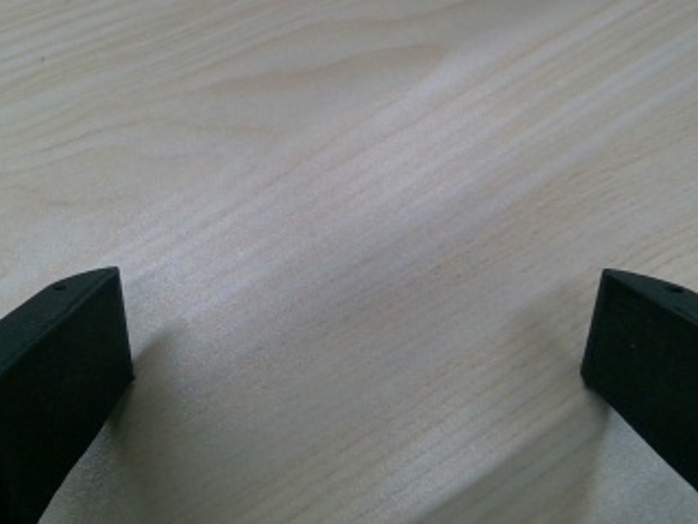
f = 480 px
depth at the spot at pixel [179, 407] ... 118 mm
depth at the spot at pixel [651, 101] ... 177 mm
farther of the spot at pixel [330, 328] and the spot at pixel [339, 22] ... the spot at pixel [339, 22]
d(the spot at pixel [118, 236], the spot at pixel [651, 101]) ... 189 mm
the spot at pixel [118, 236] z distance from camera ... 139 mm
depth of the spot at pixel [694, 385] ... 77 mm
